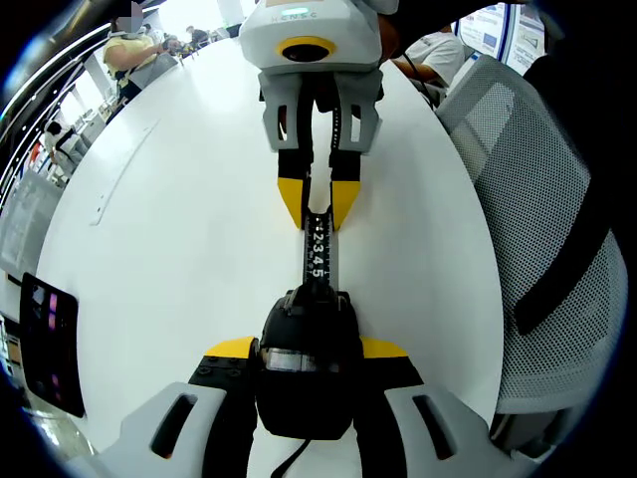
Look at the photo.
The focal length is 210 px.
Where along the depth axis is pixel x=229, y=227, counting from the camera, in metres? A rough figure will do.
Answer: 0.20 m
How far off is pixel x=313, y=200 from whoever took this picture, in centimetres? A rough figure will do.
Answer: 21 cm
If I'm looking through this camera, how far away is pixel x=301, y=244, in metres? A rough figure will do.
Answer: 0.19 m
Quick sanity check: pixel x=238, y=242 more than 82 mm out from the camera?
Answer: yes
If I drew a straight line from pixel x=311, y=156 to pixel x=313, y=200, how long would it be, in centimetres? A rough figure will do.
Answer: 5 cm
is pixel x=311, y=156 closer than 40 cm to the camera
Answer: yes
